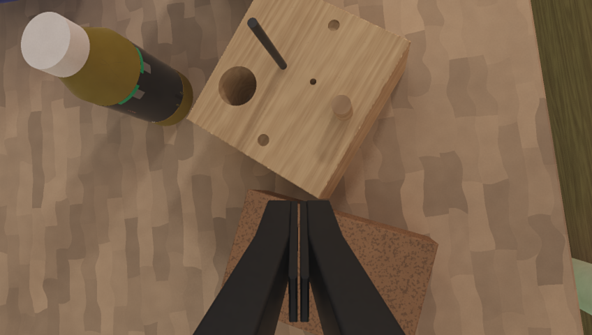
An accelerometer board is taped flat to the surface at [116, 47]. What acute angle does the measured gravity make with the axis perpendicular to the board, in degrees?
66

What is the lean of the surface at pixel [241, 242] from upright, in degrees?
90

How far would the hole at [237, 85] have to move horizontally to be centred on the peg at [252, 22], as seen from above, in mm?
32

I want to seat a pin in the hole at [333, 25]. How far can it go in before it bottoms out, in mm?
3

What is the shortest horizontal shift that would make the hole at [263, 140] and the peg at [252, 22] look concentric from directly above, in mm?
47

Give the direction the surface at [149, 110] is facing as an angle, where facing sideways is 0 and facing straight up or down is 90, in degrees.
0

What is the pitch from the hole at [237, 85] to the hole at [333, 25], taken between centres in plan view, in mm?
69

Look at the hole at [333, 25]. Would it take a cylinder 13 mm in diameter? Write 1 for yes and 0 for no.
0

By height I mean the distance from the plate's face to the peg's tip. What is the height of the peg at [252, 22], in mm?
58

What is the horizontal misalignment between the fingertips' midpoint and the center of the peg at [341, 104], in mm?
57

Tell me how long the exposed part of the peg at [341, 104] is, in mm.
18

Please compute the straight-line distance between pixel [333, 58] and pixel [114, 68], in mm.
126

